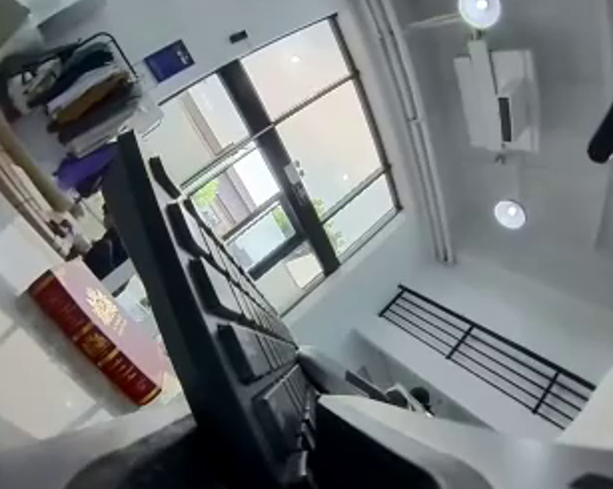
**Question:** Give me the depth of the spot at (408, 112). (in meters) Round it. Digits only.
**Answer:** 4.3

**Question:** depth from camera for the spot at (138, 32)
(in meters) Round it. Digits only.
**Answer:** 2.3

**Question:** Please report the distance between the lens and the spot at (336, 138). (in meters) Round it. Digits only.
**Answer:** 4.4

